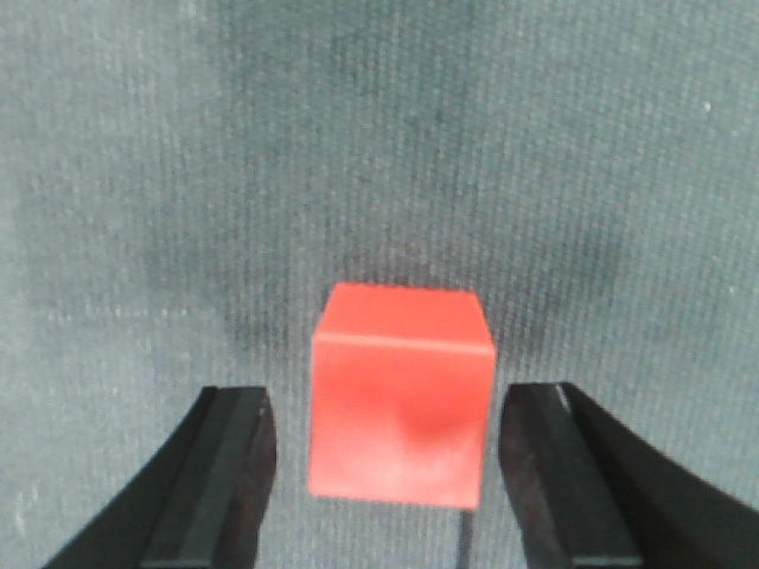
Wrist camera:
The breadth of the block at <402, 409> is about 3 centimeters.
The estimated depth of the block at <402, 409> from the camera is 11 centimeters.
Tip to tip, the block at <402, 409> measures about 4 centimeters.
